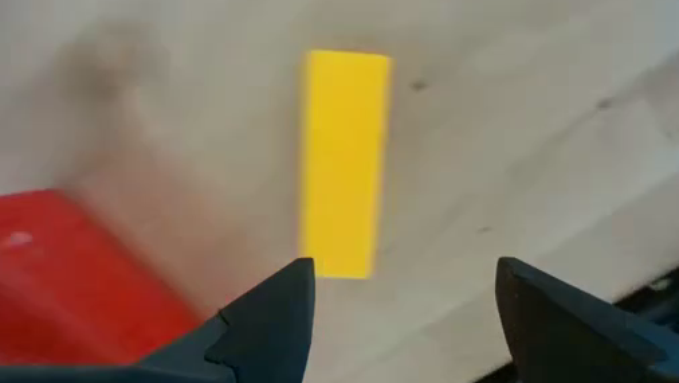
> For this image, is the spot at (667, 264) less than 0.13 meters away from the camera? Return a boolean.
false
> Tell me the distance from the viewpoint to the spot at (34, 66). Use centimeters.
Maybe 17.9 centimeters.
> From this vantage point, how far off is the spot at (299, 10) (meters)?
Close to 0.175 meters.
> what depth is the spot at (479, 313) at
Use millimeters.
I'd say 239 millimeters.
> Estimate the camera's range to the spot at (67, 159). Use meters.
Around 0.194 meters.
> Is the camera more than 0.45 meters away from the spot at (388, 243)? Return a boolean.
false
